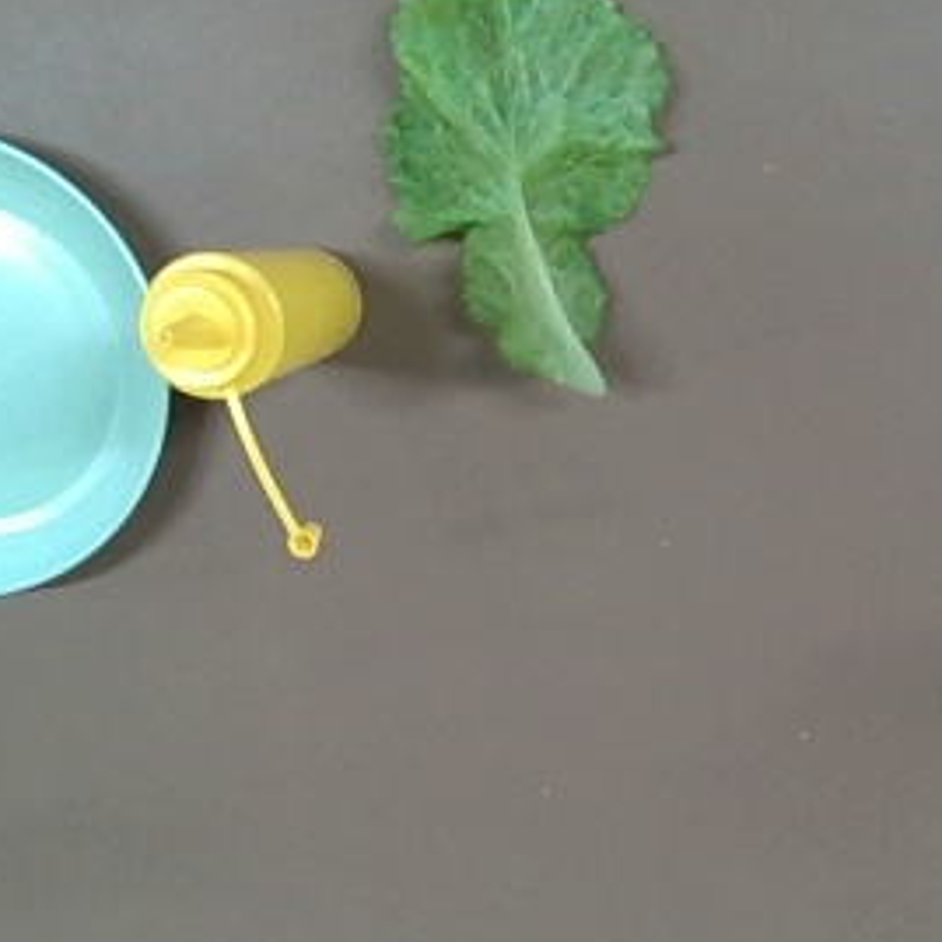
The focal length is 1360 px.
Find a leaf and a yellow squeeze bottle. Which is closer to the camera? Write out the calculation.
Leaf: at (520, 131), depth ≈ 54.0 cm
Yellow squeeze bottle: at (232, 323), depth ≈ 42.9 cm
Compare the depths: 42.9 < 54.0
Answer: yellow squeeze bottle
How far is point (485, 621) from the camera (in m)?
0.61
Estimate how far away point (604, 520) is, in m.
0.59
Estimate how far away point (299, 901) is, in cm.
64.2
